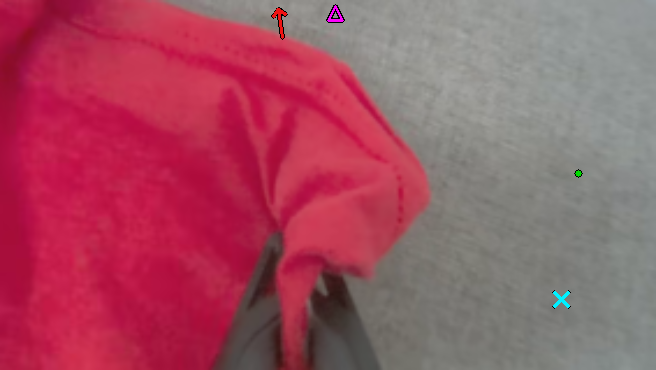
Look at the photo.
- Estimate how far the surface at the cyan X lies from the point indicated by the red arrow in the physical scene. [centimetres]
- 14.9 centimeters
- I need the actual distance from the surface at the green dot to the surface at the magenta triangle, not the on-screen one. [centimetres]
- 11.1 centimeters
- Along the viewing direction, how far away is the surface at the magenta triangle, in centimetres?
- 15.8 centimeters
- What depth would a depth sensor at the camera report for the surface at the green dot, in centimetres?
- 16.8 centimeters
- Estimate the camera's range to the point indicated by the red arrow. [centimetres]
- 15.3 centimeters
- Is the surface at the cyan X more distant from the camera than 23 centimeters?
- no
